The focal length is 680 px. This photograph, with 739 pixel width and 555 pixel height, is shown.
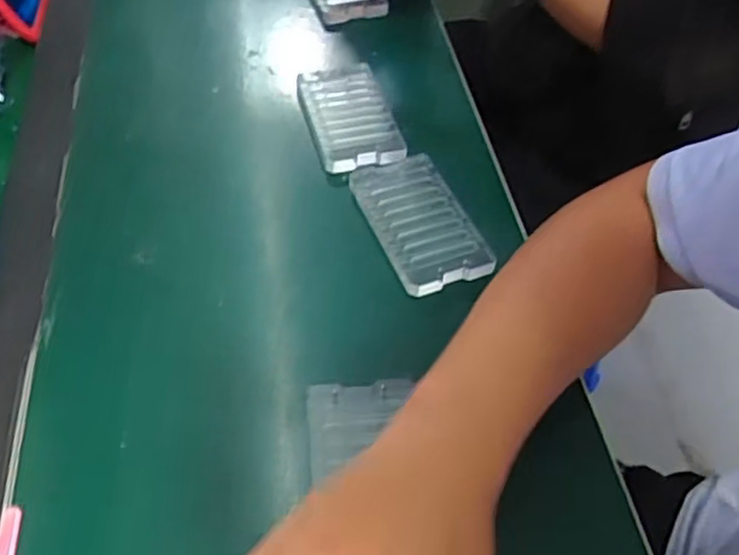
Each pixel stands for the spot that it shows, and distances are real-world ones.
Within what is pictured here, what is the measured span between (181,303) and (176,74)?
0.885ft

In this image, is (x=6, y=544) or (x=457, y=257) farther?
(x=457, y=257)

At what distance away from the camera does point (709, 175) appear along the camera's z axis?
373 millimetres

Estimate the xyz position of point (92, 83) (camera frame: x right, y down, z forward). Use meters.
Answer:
(-0.254, -0.177, 0.628)

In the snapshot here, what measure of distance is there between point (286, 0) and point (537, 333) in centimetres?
52.8

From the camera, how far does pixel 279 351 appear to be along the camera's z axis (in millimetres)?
454

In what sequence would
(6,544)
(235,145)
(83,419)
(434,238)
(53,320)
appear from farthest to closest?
(235,145), (434,238), (53,320), (83,419), (6,544)

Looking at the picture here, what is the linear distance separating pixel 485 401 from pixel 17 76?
54.5 centimetres

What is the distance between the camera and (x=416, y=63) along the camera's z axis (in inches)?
25.95

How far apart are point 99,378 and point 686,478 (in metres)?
0.473

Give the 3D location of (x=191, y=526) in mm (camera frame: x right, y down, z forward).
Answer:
(-99, 138, 377)

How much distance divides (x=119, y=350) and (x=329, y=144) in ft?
0.781

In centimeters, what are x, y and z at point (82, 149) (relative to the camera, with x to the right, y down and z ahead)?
(-23.6, -10.6, 56.3)

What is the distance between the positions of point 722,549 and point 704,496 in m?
0.072

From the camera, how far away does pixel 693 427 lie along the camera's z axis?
125.6cm

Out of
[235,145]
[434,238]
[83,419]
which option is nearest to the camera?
[83,419]

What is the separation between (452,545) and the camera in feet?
0.945

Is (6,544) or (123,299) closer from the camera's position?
(6,544)

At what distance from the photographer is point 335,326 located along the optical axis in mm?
469

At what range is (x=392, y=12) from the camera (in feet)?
2.331

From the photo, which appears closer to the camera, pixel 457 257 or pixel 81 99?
pixel 457 257

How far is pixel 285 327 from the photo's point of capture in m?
0.468

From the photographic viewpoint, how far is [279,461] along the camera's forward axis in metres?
0.406
